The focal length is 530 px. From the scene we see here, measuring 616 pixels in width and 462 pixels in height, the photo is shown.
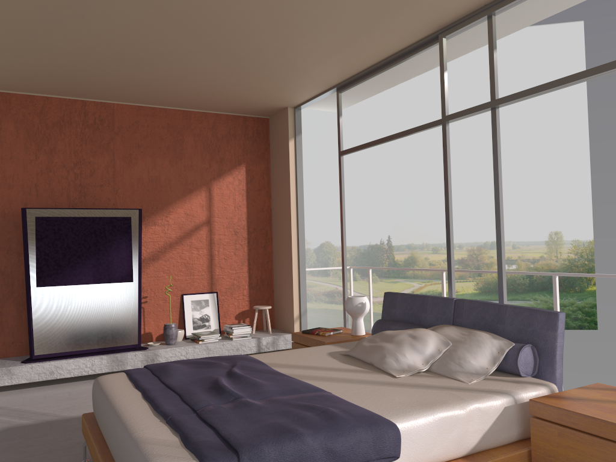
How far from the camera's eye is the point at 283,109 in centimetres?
692

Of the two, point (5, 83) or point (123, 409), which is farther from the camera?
point (5, 83)

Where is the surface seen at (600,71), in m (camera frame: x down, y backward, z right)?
(-0.98, -3.28, 1.80)

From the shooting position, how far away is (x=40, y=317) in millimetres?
5473

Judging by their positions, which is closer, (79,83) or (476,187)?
(79,83)

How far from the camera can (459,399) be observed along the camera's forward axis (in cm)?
269

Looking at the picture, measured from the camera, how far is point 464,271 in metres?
5.33

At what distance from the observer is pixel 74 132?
6.13m

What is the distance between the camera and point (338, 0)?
3907 mm

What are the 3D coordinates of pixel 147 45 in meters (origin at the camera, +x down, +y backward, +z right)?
(-1.62, -4.65, -1.40)

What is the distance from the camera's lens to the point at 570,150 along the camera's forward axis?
21975mm

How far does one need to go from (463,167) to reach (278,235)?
17389 mm

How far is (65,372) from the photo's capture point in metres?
5.46

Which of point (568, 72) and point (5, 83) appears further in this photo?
point (568, 72)

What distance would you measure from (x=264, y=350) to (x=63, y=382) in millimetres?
2245

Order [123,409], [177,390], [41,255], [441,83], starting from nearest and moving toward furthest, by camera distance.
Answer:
[123,409]
[177,390]
[441,83]
[41,255]

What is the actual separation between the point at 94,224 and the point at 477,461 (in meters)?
4.68

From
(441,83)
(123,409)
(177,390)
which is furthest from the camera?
(441,83)

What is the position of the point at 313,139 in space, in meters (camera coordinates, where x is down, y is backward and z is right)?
(-4.11, -24.04, 0.26)

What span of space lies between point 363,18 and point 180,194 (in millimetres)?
3422

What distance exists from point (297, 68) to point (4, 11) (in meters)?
2.57

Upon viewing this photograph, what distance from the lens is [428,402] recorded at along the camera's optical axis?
2.65 meters

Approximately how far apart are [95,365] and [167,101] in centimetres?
312
